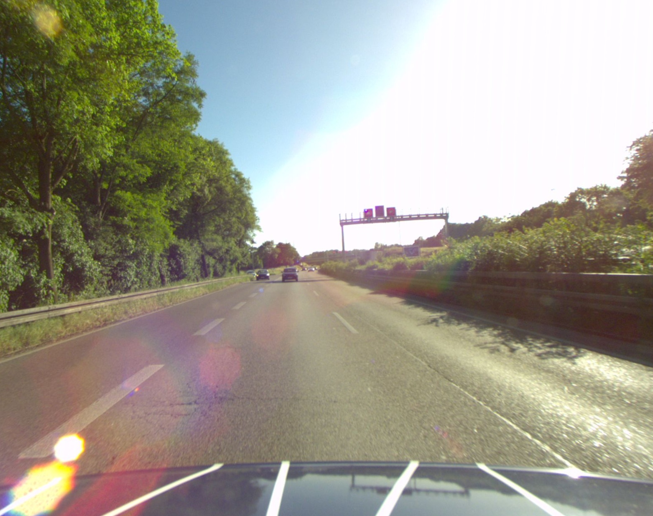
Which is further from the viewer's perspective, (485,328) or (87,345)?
(485,328)

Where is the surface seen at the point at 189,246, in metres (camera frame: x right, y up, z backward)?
(-11.19, 0.91, -29.54)

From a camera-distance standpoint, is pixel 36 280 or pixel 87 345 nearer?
pixel 87 345

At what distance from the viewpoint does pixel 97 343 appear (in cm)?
859

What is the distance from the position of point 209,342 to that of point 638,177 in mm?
49775

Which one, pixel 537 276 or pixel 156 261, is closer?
pixel 537 276

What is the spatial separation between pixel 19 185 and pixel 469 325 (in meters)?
14.5

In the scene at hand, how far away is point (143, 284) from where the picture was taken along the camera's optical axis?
20997mm

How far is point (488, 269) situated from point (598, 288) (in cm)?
467

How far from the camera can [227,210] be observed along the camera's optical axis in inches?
1428

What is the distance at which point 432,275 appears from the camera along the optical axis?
17.9m

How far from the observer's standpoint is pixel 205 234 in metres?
43.5

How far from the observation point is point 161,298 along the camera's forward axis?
16.8m

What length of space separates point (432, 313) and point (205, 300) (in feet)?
41.2

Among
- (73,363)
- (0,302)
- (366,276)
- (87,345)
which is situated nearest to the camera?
(73,363)

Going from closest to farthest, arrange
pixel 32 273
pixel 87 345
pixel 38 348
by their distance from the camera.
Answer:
pixel 38 348 < pixel 87 345 < pixel 32 273

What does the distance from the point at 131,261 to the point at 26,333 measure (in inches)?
536

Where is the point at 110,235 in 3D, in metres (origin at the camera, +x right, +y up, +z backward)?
(-10.54, 1.08, -17.37)

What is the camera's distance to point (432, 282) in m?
17.7

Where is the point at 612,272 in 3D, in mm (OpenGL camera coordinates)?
(6693, -364, -9880)

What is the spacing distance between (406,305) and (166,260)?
59.4 feet

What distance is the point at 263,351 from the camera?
24.5 ft

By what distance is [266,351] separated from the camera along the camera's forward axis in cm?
744
